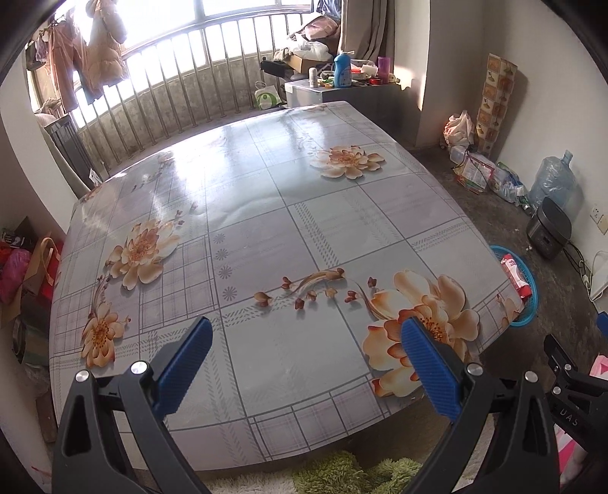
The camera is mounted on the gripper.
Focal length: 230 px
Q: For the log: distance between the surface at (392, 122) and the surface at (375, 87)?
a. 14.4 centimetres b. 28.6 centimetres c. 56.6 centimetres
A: b
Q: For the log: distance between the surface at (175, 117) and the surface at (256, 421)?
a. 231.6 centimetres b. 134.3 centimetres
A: a
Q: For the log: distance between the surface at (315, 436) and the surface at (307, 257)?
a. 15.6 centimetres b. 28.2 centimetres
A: a
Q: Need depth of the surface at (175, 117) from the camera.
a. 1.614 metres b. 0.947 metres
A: a
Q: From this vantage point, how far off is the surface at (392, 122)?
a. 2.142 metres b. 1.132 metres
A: b
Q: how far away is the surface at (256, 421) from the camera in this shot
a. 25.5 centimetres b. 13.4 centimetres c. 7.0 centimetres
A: b
